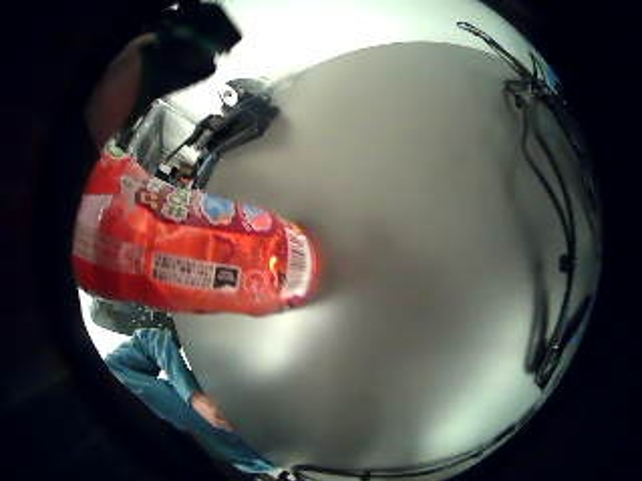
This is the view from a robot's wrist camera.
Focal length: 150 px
Which is at less depth: the spot at pixel (x=280, y=341) or the spot at pixel (x=389, y=288)? the spot at pixel (x=389, y=288)
